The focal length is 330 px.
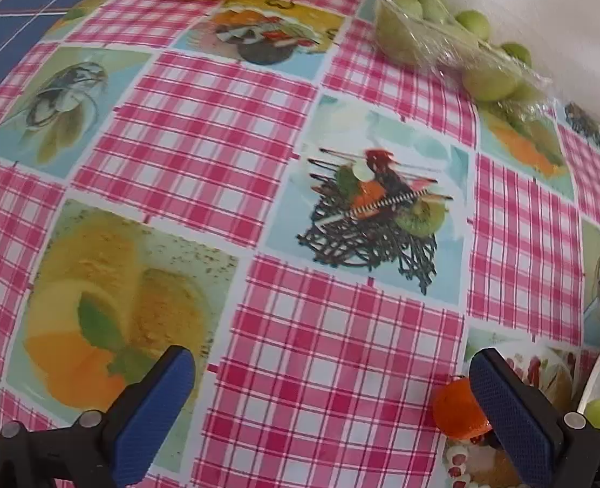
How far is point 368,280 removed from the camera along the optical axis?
0.172 m

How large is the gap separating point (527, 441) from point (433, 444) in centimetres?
10.3

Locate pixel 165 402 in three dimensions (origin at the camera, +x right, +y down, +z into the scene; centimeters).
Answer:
(-4.1, 4.6, 8.5)

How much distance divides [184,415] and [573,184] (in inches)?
13.96

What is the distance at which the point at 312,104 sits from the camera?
207 millimetres

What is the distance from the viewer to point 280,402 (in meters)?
0.145

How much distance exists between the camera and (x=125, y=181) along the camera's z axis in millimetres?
171

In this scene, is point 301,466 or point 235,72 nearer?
point 301,466

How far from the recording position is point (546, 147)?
0.798ft

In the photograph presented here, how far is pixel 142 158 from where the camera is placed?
0.177 metres

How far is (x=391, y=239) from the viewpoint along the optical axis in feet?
0.601

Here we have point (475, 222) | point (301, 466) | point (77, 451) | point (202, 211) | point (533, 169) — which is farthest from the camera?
point (533, 169)

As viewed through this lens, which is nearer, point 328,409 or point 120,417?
point 120,417

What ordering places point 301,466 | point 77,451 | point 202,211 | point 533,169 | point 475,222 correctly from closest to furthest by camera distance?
point 77,451 → point 301,466 → point 202,211 → point 475,222 → point 533,169

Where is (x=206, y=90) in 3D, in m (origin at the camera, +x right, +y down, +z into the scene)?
(-0.064, -0.102, 0.200)

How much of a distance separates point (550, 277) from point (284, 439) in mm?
213

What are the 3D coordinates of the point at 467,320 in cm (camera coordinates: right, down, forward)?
(9.7, 4.5, 17.2)

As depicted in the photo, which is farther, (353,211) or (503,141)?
(503,141)

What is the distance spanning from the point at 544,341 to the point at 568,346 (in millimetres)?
32

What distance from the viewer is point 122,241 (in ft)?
0.524

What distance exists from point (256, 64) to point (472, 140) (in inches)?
6.77

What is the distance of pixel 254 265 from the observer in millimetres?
167

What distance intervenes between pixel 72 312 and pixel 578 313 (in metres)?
0.342
